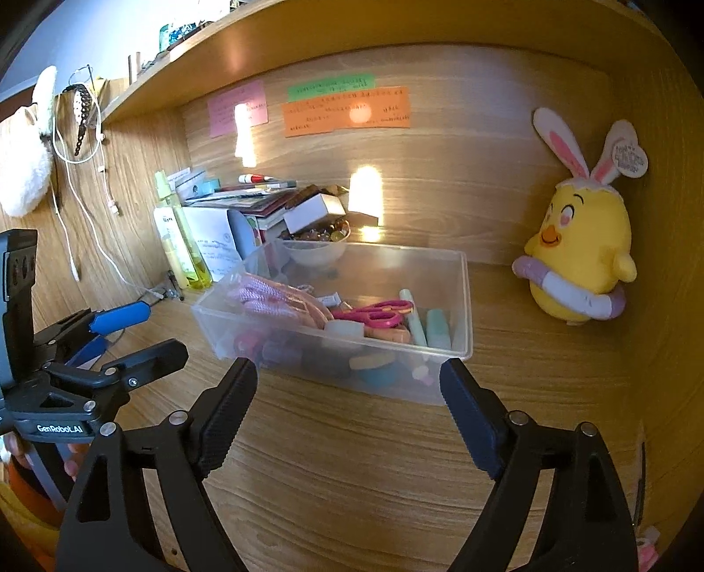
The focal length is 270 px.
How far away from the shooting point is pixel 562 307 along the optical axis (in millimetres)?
230

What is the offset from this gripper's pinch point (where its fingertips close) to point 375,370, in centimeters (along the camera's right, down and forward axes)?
(2.2, 2.6, 7.9)

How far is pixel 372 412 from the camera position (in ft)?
0.719

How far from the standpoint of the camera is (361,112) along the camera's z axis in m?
0.338

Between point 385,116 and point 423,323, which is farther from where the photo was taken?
point 385,116

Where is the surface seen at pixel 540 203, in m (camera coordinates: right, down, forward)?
(0.285, -0.131, 0.311)

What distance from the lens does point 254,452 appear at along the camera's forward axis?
19.1cm

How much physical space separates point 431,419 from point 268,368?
167mm

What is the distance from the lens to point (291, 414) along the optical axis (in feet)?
0.736

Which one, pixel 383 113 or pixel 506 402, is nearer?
pixel 506 402

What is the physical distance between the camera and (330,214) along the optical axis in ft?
1.266

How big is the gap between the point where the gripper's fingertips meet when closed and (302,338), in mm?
90

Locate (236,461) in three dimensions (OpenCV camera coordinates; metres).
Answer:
(-0.093, 0.142, 0.182)

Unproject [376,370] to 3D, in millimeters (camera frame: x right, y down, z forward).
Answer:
(24, 62, 208)

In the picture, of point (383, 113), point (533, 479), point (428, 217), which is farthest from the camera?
point (428, 217)

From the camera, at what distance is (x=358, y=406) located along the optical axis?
22.5 centimetres

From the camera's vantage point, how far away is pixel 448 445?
0.181 m

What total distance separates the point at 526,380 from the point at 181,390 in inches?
14.21

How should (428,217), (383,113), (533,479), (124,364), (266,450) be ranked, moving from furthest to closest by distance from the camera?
1. (428,217)
2. (383,113)
3. (266,450)
4. (124,364)
5. (533,479)

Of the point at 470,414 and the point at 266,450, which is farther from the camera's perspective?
the point at 266,450

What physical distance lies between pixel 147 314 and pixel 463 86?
0.452 metres

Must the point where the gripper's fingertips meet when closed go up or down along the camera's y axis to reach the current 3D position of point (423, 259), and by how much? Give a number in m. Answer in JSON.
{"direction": "up", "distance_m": 0.075}

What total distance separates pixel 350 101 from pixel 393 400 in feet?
1.294

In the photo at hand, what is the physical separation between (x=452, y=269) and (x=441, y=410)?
0.161 m

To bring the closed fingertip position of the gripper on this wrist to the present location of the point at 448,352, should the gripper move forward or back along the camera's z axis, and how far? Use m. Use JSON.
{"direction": "forward", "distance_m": 0.046}

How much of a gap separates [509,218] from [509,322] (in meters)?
0.165

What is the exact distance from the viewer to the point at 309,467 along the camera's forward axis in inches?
7.05
